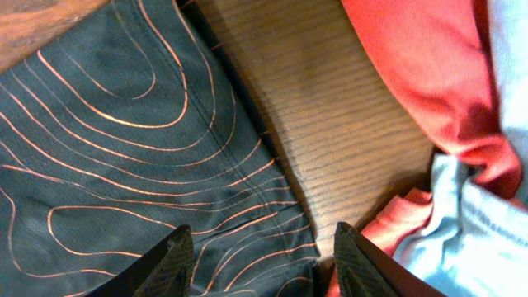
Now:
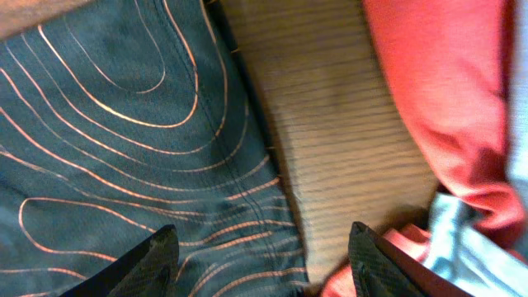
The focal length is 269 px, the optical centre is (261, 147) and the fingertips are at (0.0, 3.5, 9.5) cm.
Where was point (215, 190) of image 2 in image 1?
[217, 179]
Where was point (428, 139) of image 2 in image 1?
[415, 103]
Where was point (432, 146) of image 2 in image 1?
[420, 109]
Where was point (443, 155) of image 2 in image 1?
[432, 116]
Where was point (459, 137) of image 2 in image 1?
[446, 96]
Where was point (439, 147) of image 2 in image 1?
[427, 109]
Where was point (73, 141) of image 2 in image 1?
[84, 151]
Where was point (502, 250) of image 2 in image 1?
[503, 200]
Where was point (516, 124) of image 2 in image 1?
[497, 75]
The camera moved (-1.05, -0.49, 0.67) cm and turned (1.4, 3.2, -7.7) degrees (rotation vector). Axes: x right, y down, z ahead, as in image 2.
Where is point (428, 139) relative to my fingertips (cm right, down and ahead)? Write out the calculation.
In image 1: (415, 103)
Lens distortion: small
With the camera's turn undone = (415, 103) rotated by (-1.4, -3.2, 7.7) degrees = (399, 130)
Parallax in x = 399 - 428 = -29 px
Pixels from centre = 399 - 261 = 138 px
Depth = (focal length * move right - pixels from centre * move ahead) / parallax = (269 * (-1.05) - 138 * 0.67) / (-29) = (-282.45 - 92.46) / (-29) = -374.91 / (-29) = 12.9 cm
Right of the camera = (x - centre x) * depth / focal length = (428 - 261) * 12.9 / 269 = 8.0 cm
Down from the camera = (y - centre y) * depth / focal length = (139 - 147) * 12.9 / 269 = -0.4 cm
Offset = (right, down, depth) - fingertips = (8.0, -0.4, 12.9) - (0.0, 3.5, 9.5) = (8.0, -3.9, 3.4) cm
Between the fingers? no
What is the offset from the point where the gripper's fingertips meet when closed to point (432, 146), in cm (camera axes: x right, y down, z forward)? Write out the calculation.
In image 1: (420, 109)
Lens distortion: small
With the camera's turn undone = (420, 109) rotated by (-1.4, -3.2, 7.7) degrees = (403, 137)
Parallax in x = 403 - 432 = -29 px
Pixels from centre = 403 - 261 = 142 px
Depth = (focal length * move right - pixels from centre * move ahead) / parallax = (269 * (-1.05) - 142 * 0.67) / (-29) = (-282.45 - 95.14) / (-29) = -377.59 / (-29) = 13.0 cm
Right of the camera = (x - centre x) * depth / focal length = (432 - 261) * 13.0 / 269 = 8.3 cm
Down from the camera = (y - centre y) * depth / focal length = (146 - 147) * 13.0 / 269 = 0.0 cm
Offset = (right, down, depth) - fingertips = (8.3, 0.0, 13.0) - (0.0, 3.5, 9.5) = (8.3, -3.5, 3.5) cm
Between the fingers? no
